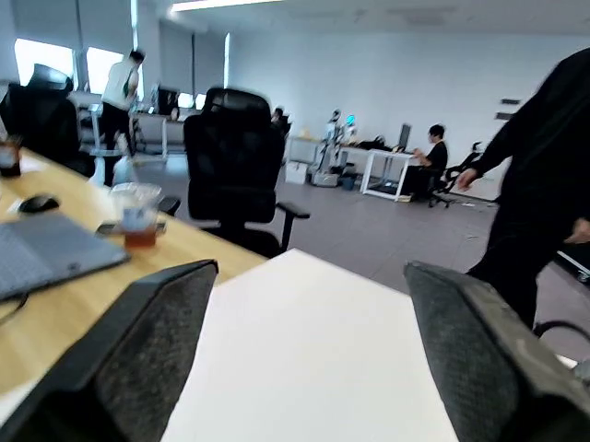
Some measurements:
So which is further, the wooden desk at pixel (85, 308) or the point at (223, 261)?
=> the point at (223, 261)
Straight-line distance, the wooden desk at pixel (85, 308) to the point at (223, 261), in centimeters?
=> 23.9 cm
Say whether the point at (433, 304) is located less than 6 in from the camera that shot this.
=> yes
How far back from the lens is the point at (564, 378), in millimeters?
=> 46 mm
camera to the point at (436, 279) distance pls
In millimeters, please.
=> 77 mm
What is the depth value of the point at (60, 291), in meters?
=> 0.438 m
